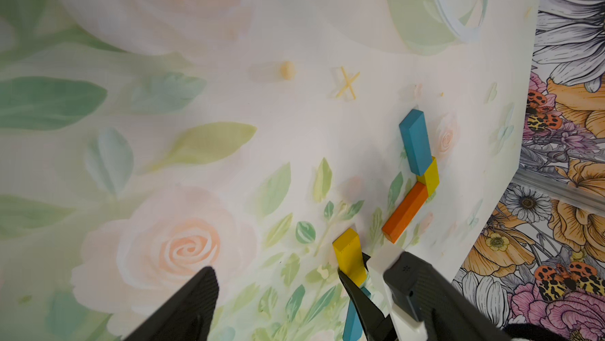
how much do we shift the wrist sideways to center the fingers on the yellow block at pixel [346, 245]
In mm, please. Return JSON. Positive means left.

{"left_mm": -29}

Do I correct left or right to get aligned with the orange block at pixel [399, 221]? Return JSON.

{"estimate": "right"}

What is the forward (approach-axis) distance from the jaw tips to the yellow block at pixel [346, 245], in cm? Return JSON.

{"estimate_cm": 12.5}

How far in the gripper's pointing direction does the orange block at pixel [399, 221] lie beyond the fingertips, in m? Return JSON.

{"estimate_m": 0.178}

